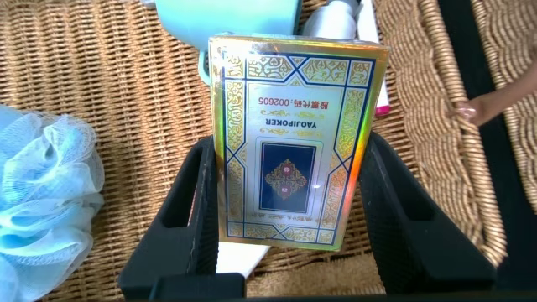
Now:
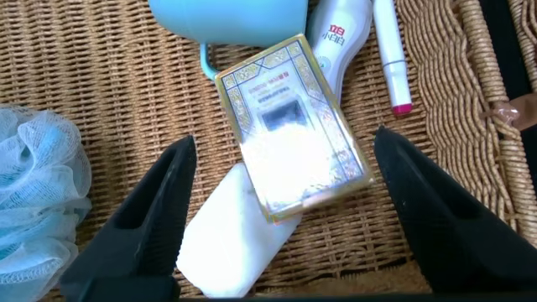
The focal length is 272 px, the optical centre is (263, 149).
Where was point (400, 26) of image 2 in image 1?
[380, 36]
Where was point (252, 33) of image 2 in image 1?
hidden
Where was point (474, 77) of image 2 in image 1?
[440, 81]
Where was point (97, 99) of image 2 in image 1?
[108, 104]
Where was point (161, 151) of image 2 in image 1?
[167, 151]
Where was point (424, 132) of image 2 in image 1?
[403, 130]
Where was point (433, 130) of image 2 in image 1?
[410, 128]
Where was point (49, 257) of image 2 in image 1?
[72, 241]
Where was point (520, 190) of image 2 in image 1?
[478, 177]
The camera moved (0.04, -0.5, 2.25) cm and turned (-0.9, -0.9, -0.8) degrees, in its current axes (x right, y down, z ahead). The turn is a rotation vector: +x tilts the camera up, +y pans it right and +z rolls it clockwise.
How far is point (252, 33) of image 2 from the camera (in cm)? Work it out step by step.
Same point in image 1: hidden, so can't triangulate
Estimated depth: about 16.1 cm
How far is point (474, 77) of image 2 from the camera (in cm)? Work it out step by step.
Same point in image 1: (440, 81)
Lens distortion: small
Corrected for the turn = (440, 81) rotated by (0.9, 0.9, 0.8) degrees = (448, 78)
Shift in x = 448 - 474 = -26 px
Pixels from centre = 448 - 263 = 185 px
Depth = (focal length * move right - pixels from centre * move ahead) / shift = (272 * 0.04 - 185 * 2.25) / (-26) = (10.88 - 416.25) / (-26) = -405.37 / (-26) = 15.6 cm
